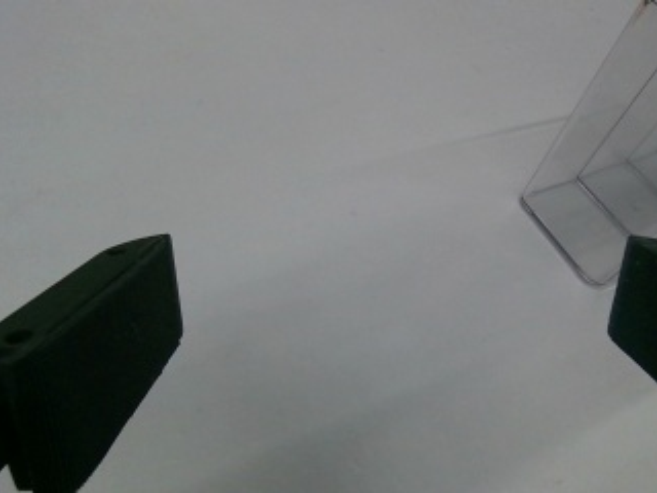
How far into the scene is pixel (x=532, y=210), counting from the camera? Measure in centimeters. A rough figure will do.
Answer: Maybe 21 centimeters.
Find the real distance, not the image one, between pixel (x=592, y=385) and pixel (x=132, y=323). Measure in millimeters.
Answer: About 168 millimeters apart.
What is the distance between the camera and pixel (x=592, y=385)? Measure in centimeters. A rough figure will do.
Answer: 17 centimeters.
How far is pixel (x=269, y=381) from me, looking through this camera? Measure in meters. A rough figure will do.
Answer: It's about 0.16 meters away.
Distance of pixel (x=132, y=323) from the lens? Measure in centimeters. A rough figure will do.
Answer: That's 8 centimeters.
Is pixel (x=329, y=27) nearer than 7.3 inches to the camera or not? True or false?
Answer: False.
